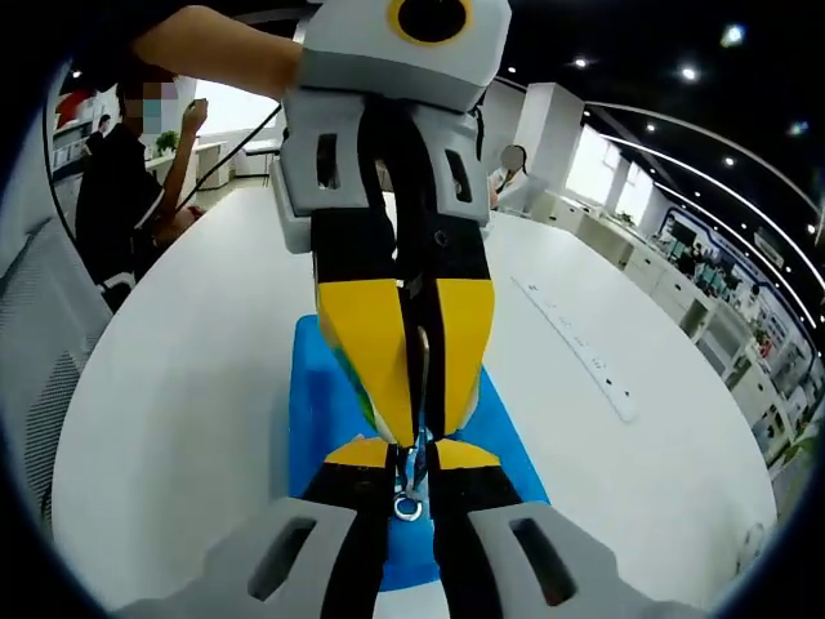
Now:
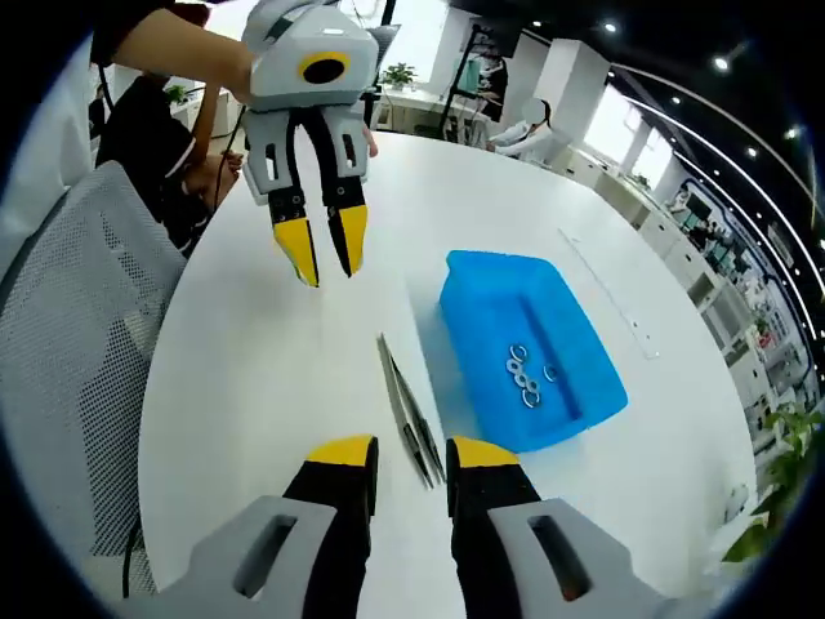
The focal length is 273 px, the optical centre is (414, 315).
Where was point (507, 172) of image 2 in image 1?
hidden
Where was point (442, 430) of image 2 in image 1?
hidden
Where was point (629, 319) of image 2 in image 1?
[600, 375]
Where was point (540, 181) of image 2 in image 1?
[503, 227]
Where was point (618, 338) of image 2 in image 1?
[581, 404]
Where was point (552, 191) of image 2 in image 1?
[515, 236]
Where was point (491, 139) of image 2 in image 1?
hidden
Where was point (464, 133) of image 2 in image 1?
hidden
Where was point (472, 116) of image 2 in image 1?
hidden
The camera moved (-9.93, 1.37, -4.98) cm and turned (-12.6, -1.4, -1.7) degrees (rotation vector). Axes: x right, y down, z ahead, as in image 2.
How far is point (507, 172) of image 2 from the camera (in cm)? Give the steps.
In image 1: hidden, so can't triangulate
Depth ≈ 62.1 cm
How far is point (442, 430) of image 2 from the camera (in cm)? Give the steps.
In image 1: hidden, so can't triangulate
Depth ≈ 18.0 cm
